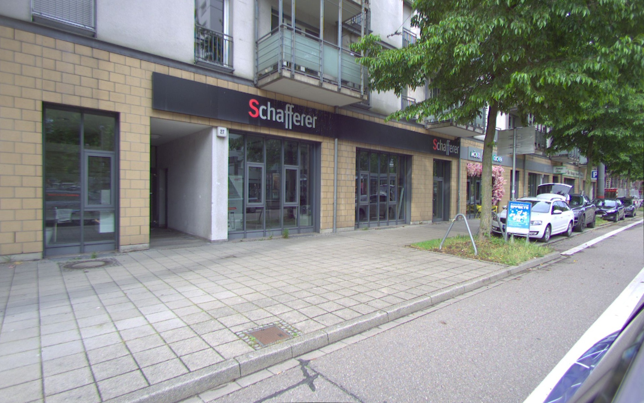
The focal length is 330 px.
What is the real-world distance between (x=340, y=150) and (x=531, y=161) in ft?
62.4

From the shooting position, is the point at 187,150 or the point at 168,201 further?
the point at 168,201

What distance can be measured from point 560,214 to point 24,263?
50.3 feet

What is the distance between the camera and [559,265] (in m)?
7.47

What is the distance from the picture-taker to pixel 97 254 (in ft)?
22.5

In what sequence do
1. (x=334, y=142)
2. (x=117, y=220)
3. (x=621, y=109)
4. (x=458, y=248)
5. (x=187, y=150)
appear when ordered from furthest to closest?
(x=621, y=109), (x=334, y=142), (x=187, y=150), (x=458, y=248), (x=117, y=220)

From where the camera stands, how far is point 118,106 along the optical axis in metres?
7.22

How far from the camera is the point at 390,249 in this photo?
8418mm

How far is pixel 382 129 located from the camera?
12.8m

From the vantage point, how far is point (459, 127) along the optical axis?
1477 centimetres

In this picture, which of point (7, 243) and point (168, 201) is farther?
point (168, 201)

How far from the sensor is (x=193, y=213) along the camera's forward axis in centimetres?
983

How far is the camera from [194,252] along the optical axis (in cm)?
756

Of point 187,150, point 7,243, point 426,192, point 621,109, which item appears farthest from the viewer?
point 621,109

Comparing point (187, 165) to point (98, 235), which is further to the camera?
point (187, 165)

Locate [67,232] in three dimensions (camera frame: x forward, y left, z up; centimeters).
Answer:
(855, 643, -87)

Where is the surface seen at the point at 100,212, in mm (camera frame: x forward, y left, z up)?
(7425, 4846, -319)

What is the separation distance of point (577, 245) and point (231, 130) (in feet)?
36.4

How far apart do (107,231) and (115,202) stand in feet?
2.30

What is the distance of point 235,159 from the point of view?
18.3 meters

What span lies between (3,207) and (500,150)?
39.7ft

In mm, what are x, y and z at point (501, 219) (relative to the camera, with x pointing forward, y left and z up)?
(11879, -6553, -750)

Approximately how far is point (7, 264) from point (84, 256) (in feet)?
3.78
